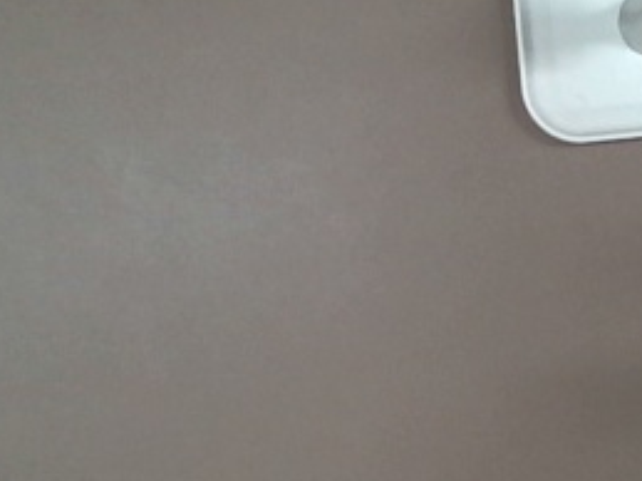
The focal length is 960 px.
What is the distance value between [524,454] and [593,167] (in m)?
0.178

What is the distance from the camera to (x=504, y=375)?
0.566 metres

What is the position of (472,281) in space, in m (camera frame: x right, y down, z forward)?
(0.091, 0.024, 0.568)

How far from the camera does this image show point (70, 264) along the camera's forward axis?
610 mm

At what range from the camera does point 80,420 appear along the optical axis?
611 mm

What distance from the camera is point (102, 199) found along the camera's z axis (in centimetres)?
60.6

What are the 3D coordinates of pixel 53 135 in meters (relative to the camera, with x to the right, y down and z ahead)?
(-0.156, -0.062, 0.610)

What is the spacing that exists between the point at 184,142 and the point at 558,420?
0.914ft

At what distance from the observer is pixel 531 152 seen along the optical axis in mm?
561

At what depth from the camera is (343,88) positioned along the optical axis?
0.580 m

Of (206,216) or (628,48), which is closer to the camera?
(628,48)

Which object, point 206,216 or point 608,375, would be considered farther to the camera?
point 206,216

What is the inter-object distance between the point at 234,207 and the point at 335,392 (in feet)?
0.416

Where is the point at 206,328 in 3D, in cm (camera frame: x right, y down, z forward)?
(-6.6, 5.3, 59.6)

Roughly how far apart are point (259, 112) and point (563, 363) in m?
0.235

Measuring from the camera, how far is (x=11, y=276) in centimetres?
61.6

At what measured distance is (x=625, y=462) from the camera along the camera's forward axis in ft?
1.818

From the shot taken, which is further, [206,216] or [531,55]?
[206,216]

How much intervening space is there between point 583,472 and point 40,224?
35.9 centimetres

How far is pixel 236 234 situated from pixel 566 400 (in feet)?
0.725

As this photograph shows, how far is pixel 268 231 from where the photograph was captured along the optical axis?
0.589 m
